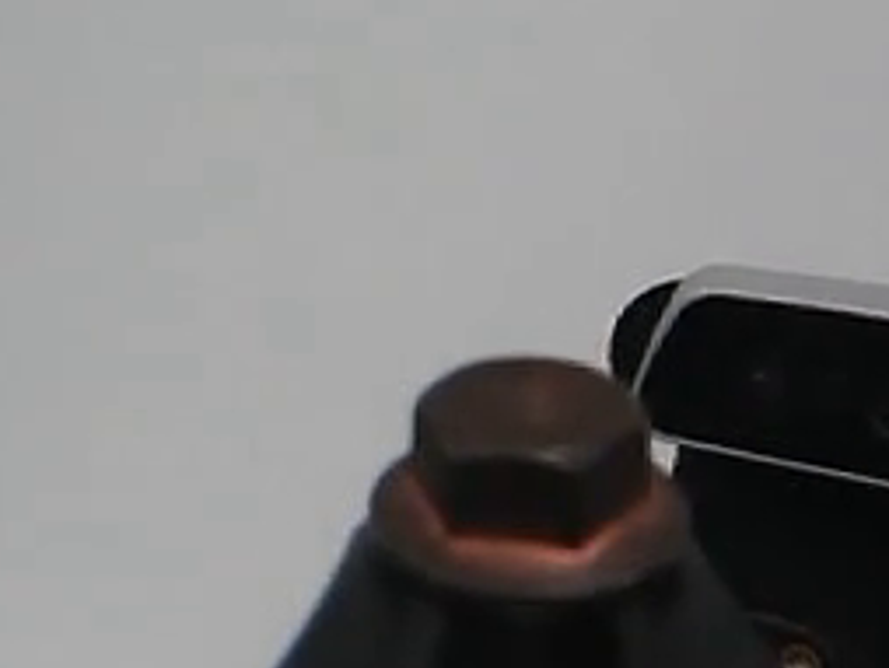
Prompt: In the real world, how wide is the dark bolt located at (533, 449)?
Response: Somewhere near 0.013 m.

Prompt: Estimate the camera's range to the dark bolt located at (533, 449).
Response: Somewhere near 0.095 m.

